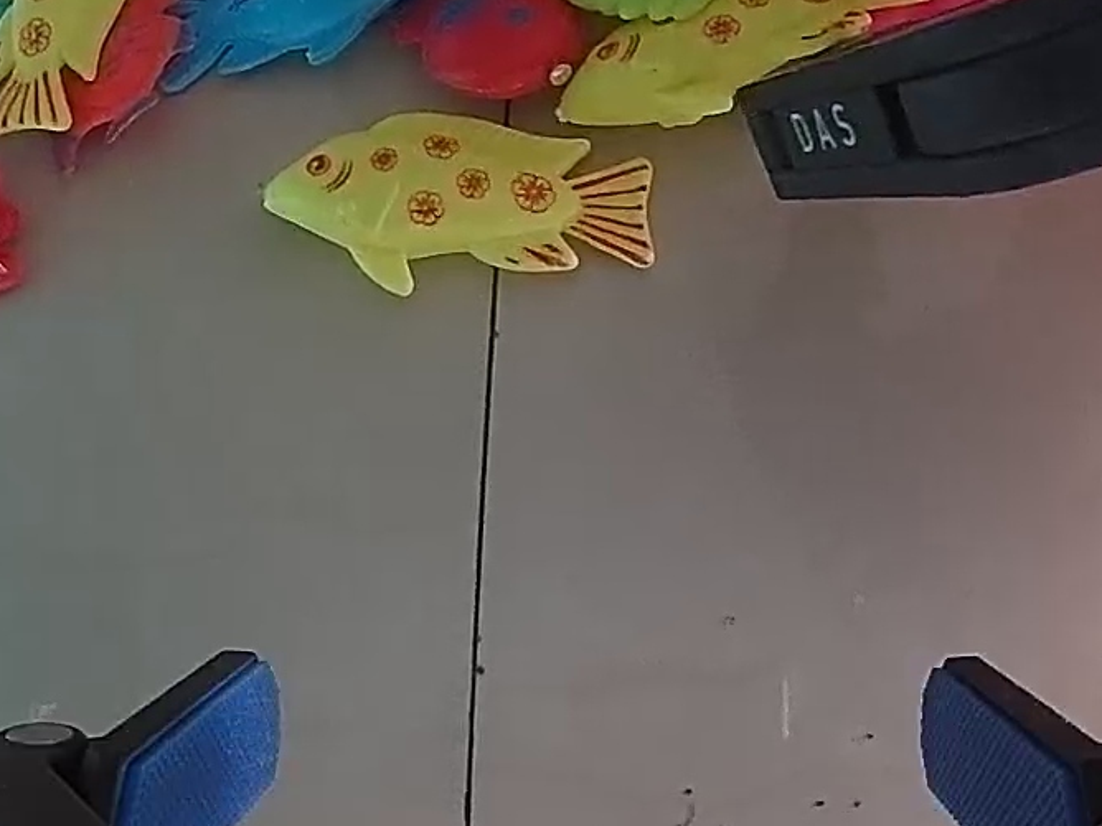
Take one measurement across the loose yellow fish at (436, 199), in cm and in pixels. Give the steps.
Physical span ≈ 7.6 cm
Opposite edges: (280, 220), (652, 171)
Span in the image = √((652 − 280)² + (220 − 171)²) = 375 px
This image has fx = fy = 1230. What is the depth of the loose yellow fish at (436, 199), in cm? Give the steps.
Distance from the camera = focal length × physical span / span in the image = 1230 × 7.6 / 375 = 24.9 cm
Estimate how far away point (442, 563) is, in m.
0.234
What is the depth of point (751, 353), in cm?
24.0
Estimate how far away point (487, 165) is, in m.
0.238
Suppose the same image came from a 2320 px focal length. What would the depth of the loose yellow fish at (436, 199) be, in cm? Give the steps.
Distance from the camera = focal length × physical span / span in the image = 2320 × 7.6 / 375 = 47.0 cm
